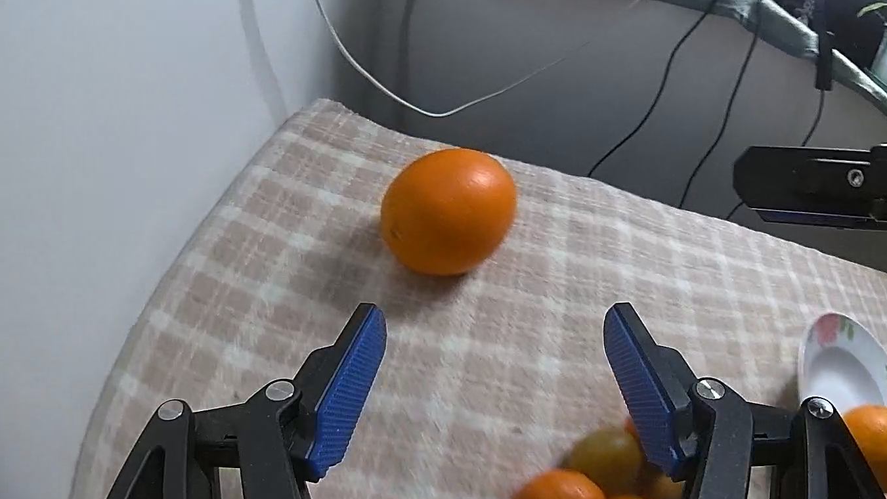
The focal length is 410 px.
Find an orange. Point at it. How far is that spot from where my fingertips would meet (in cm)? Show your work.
Where the fingertips would meet: at (494, 309), depth: about 13.1 cm
Orange: at (446, 214), depth: about 18.6 cm
Ahead = object depth - fingertip depth = 18.6 - 13.1 = 5.5 cm
Right of the fingertips: about -2.2 cm
Down from the fingertips: about -3.0 cm
Straight-line distance = sqrt(ahead^2 + right^2 + down^2) = sqrt(5.5^2 + (-2.2)^2 + (-3.0)^2) = 6.6 cm
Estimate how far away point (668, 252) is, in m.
0.28
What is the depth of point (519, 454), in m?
0.15
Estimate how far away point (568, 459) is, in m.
0.15
